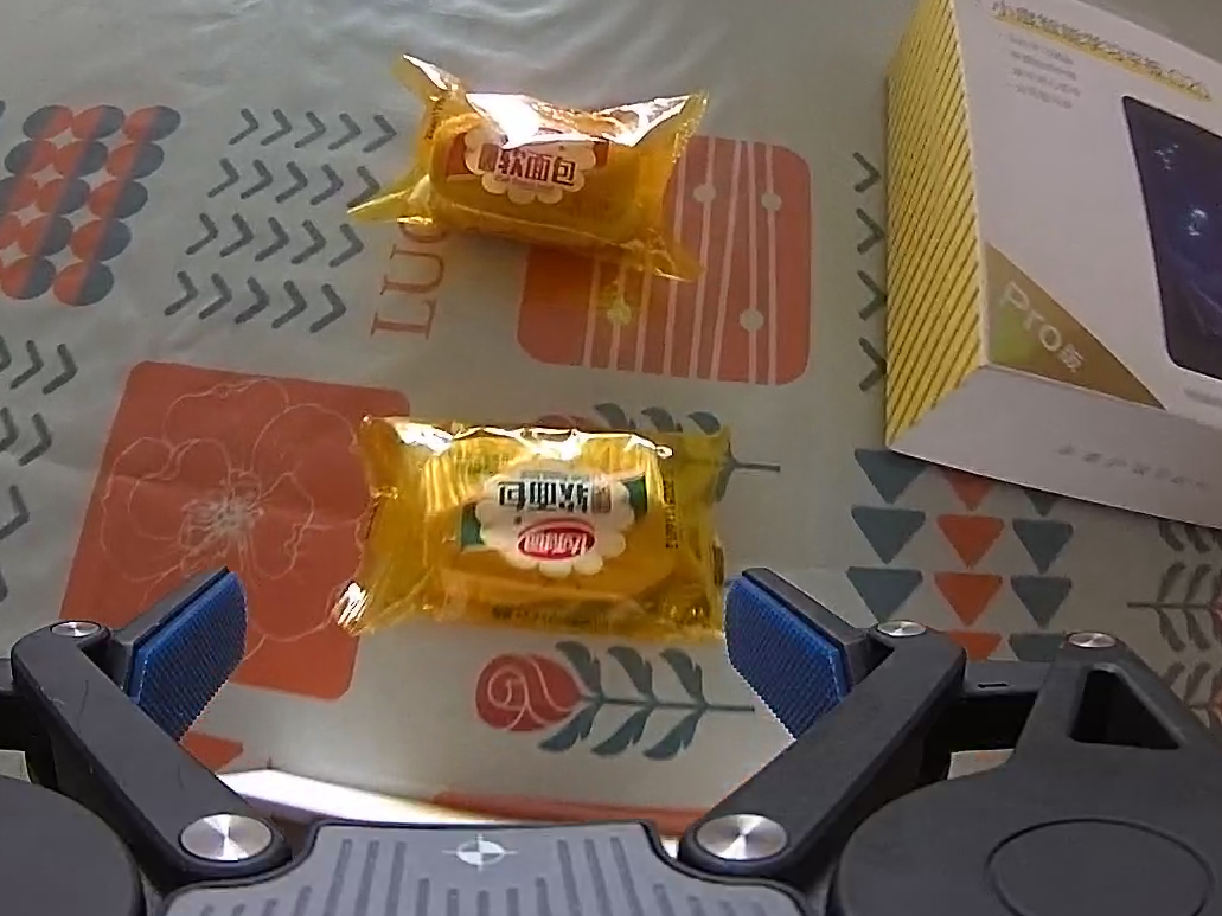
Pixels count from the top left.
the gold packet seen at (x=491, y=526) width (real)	5.6 cm.
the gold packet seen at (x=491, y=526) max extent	10.0 cm.
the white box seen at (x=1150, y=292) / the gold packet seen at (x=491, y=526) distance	21.5 cm.
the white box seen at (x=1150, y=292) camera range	21.7 cm.
